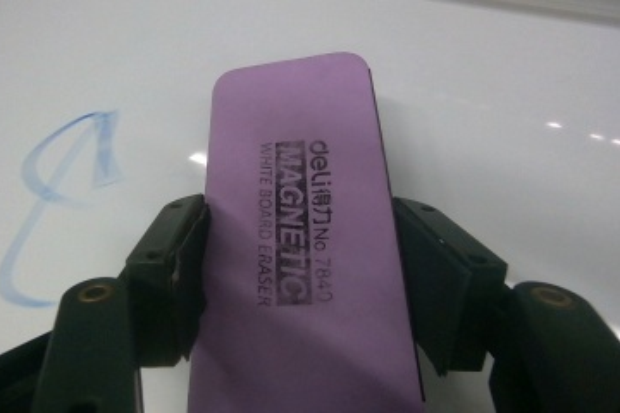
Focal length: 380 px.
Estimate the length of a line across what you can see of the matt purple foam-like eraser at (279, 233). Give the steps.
Real size ≈ 4.2 cm
Opposite edges: (209, 233), (395, 233)
Size in pixels = 395 - 209 = 186 px
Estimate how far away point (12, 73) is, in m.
0.195
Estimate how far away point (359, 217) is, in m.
0.084
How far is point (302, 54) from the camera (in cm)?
16.1
